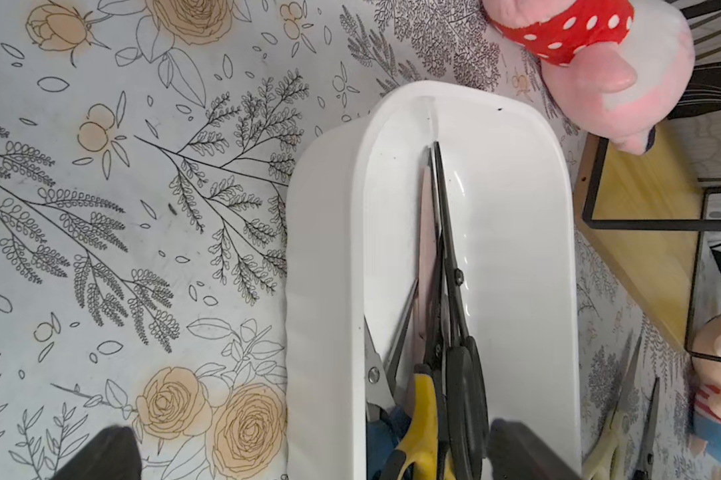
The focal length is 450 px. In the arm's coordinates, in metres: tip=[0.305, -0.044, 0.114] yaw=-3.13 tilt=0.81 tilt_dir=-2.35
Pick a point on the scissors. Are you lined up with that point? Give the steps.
Scissors: pixel (605, 461)
Spot straight below the gripper: (152, 344)
Error right in the picture ≈ 0.374 m
Error up in the picture ≈ -0.145 m
Picture right, in the arm's axes = (cos(yaw), sin(yaw)) = (cos(-3.13), sin(-3.13)) = (-1.000, -0.012)
Picture up, in the arm's axes = (-sin(yaw), cos(yaw)) = (0.012, -1.000)
Move = error right · picture right + error up · picture up = 0.374 · (-1.000, -0.012) + (-0.145) · (0.012, -1.000) = (-0.376, 0.141) m
New position = tip + move = (0.305, -0.044) + (-0.376, 0.141) = (-0.071, 0.097) m
Distance to move = √((-0.376)² + 0.141²) = 0.402 m
Lined up (within 0.02 m)? 0.402 ≥ 0.02, so no
